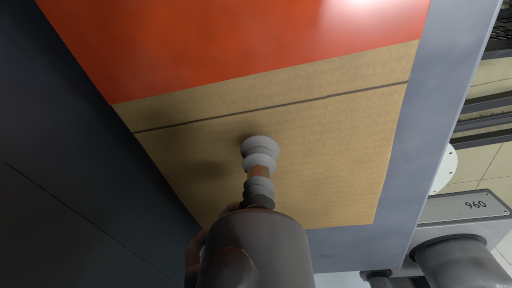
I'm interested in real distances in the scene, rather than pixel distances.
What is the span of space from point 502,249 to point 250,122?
179.9 centimetres

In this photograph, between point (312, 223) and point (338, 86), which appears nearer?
point (338, 86)

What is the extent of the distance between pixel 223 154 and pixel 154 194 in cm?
8.7

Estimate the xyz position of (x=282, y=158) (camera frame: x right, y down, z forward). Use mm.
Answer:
(21, 12, 157)

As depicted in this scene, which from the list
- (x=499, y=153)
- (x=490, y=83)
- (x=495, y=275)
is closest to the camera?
(x=495, y=275)

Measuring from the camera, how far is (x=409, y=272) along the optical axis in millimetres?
578

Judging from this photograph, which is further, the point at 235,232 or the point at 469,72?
the point at 469,72

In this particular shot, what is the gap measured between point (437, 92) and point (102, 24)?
0.238 m

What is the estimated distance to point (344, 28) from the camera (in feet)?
0.329

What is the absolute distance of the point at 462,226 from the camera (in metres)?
0.423

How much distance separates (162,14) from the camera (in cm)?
10.0

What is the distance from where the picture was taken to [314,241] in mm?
323

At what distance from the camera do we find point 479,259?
0.407 metres

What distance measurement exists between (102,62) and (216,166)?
100 millimetres

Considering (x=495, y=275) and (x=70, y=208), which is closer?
(x=70, y=208)

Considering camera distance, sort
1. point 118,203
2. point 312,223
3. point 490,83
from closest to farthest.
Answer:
point 118,203 → point 312,223 → point 490,83

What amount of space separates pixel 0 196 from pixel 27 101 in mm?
52

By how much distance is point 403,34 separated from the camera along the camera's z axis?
10.1cm

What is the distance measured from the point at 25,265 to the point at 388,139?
222 millimetres

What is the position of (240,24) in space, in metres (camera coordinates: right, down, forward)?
(-0.008, -0.061, 0.101)

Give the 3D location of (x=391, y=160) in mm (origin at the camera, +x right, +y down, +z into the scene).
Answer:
(144, 18, 210)

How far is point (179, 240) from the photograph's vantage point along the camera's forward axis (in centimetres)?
21.0

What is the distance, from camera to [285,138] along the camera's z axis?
0.474 feet
